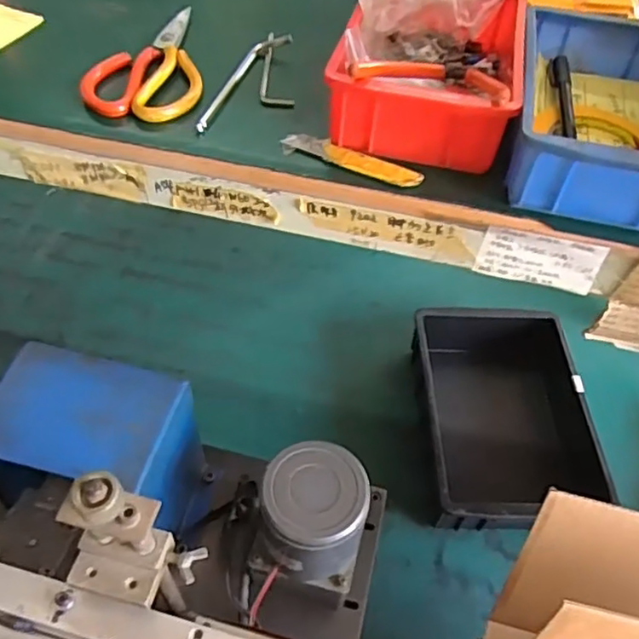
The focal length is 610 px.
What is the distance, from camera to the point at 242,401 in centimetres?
82.6

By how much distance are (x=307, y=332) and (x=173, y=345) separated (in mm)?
191

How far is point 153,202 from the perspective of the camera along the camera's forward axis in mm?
486

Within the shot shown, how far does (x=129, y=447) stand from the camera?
421mm

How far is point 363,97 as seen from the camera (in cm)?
42.0

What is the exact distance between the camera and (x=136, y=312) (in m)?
0.911

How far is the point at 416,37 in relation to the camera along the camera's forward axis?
52.8 cm

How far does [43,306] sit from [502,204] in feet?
2.412

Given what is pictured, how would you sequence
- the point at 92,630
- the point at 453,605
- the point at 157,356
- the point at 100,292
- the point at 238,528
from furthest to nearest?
1. the point at 100,292
2. the point at 157,356
3. the point at 453,605
4. the point at 238,528
5. the point at 92,630

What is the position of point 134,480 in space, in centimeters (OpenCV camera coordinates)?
(-12.4, 10.7, 40.9)

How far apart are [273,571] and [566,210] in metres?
0.334

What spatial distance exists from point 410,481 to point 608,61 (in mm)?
511

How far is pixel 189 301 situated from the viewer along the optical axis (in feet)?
3.065

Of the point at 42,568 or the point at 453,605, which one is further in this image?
the point at 453,605

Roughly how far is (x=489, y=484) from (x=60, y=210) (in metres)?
0.831

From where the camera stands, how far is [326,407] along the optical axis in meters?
0.817

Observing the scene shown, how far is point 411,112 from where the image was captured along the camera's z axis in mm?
418

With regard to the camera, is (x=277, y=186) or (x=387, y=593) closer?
(x=277, y=186)

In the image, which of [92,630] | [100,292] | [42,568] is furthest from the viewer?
[100,292]

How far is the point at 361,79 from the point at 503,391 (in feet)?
1.872

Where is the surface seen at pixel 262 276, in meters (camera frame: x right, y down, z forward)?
(-0.091, -0.069, 0.984)

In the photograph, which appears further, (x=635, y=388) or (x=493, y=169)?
(x=635, y=388)

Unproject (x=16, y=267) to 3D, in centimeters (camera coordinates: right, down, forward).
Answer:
(-47.9, -8.2, 96.9)
